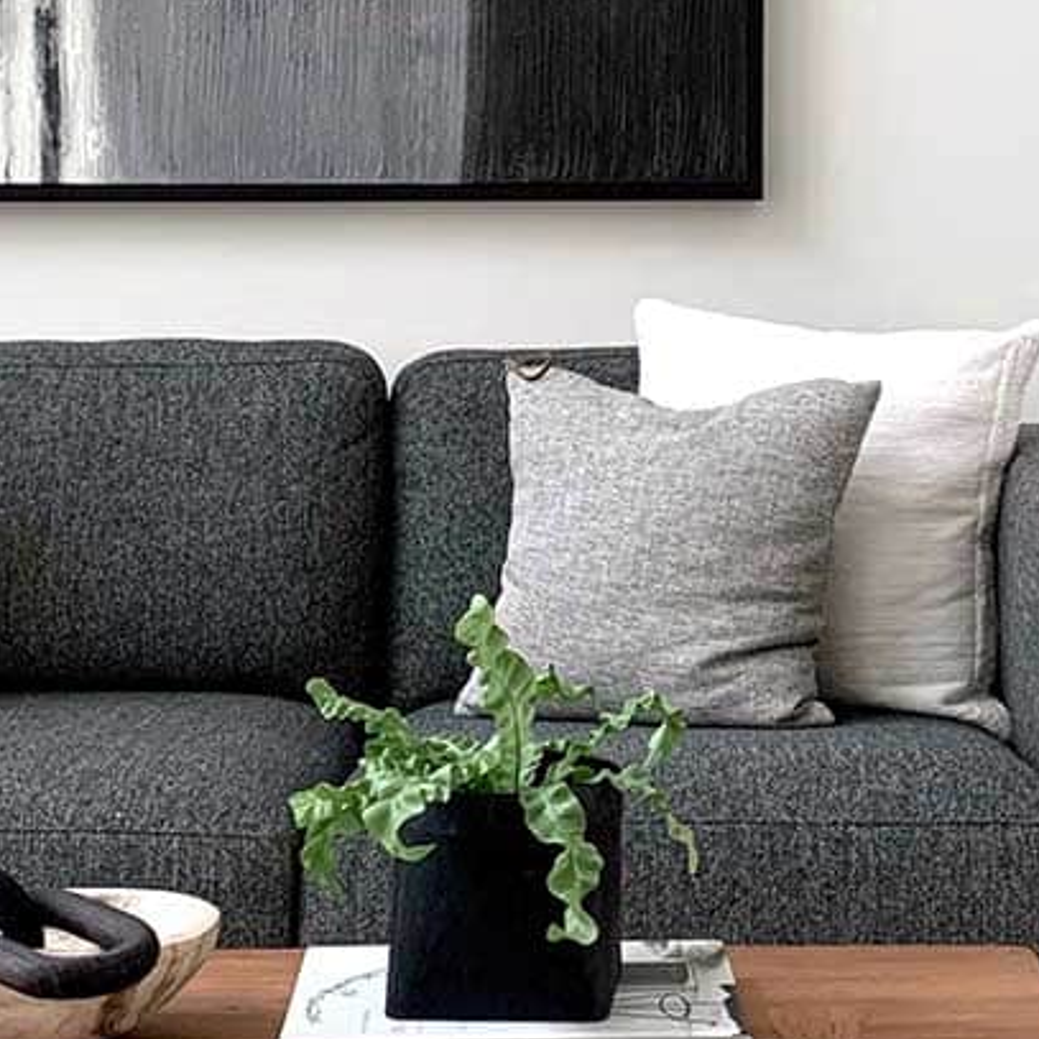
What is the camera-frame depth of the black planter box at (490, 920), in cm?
165.8
